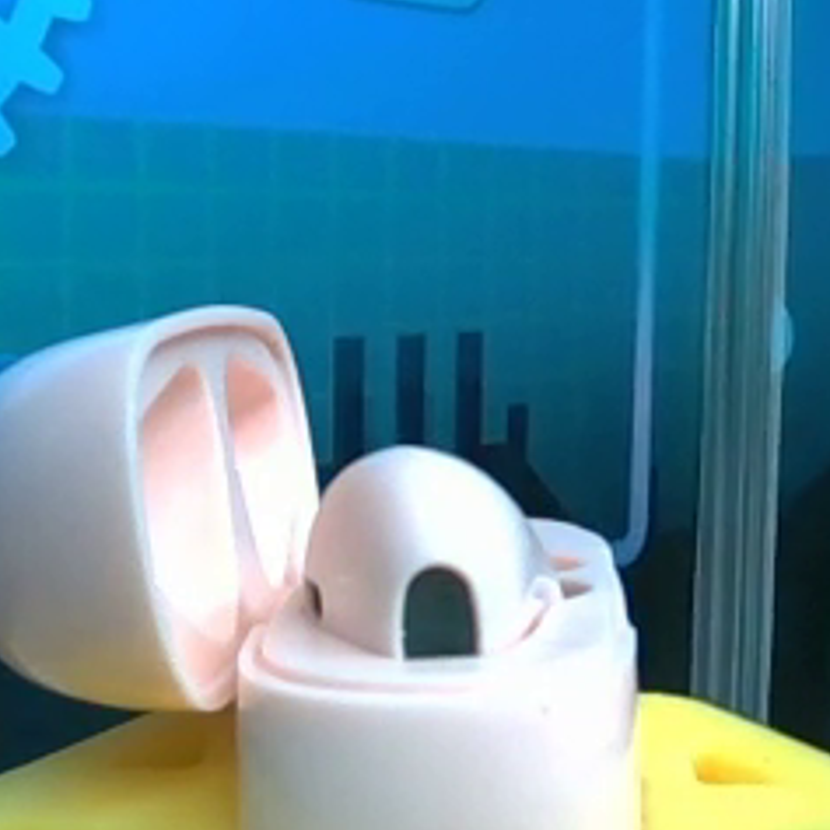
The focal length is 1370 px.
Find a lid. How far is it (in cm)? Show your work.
Location: (131, 488)
Edge pixels: (129, 327), (129, 709)
Span in pixels = 709 − 327 = 382 px
Physical span ≈ 2.1 cm
Distance = focal length × physical span / span in pixels = 1370 × 2.1 / 382 = 7.5 cm
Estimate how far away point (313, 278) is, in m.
0.71
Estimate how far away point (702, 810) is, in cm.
7.2
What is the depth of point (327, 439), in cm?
72.0
